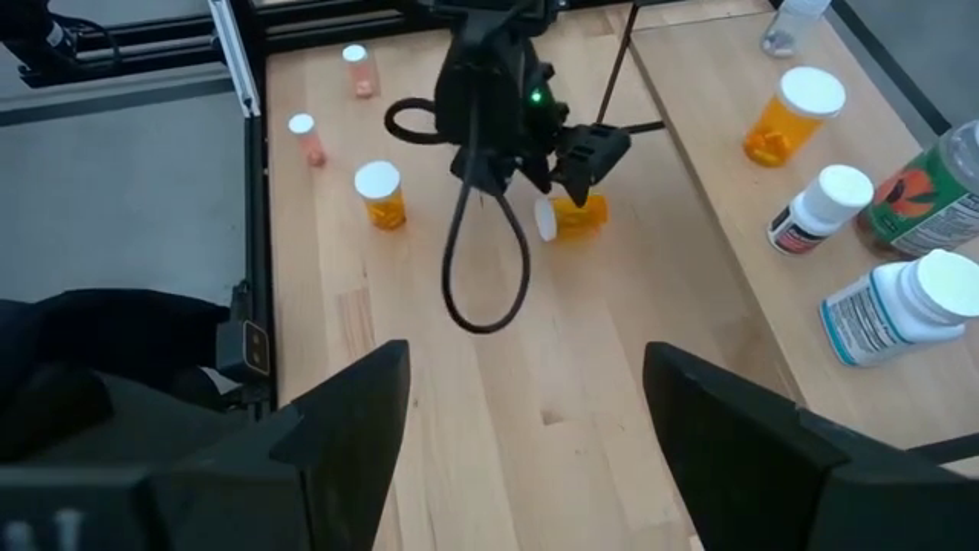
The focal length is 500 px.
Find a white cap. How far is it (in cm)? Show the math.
Pixel: (811, 89)
Endpoints: (779, 91), (845, 91)
Size in the image = 845 - 779 = 66 px
Actual size: about 4.6 cm
Depth = focal length * actual size / size in the image = 500 * 4.6 / 66 = 34.8 cm
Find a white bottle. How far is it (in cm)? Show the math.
Pixel: (903, 311)
Endpoints: (891, 264), (917, 347)
Size in the image = sqrt((917 - 891)^2 + (347 - 264)^2) = 87 px
Actual size: about 5.1 cm
Depth = focal length * actual size / size in the image = 500 * 5.1 / 87 = 29.3 cm
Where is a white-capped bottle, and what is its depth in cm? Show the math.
Pixel: (817, 213)
Endpoints: (801, 193), (837, 228)
Size in the image = sqrt((837 - 801)^2 + (228 - 193)^2) = 50 px
Actual size: about 3.4 cm
Depth = focal length * actual size / size in the image = 500 * 3.4 / 50 = 34.0 cm
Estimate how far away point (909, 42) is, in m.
1.702
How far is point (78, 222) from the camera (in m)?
1.516
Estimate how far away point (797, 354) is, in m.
0.338
